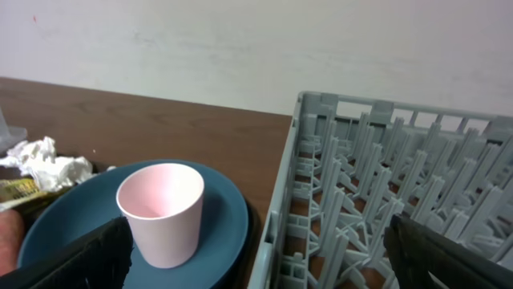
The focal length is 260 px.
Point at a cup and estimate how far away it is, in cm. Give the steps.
Position in the image: (159, 196)
Edges: (148, 166), (191, 256)
Apparent size = √((191 − 148)² + (256 − 166)²) = 100 px
Real size ≈ 10.0 cm
Distance = focal length × real size ÷ apparent size = 260 × 10.0 ÷ 100 = 26.0 cm
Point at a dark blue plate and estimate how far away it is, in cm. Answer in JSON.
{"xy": [84, 208], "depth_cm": 28.4}
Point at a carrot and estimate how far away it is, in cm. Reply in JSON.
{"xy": [14, 240], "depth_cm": 25.7}
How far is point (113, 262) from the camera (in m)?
0.086
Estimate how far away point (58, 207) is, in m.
0.264
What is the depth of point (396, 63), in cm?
51.5
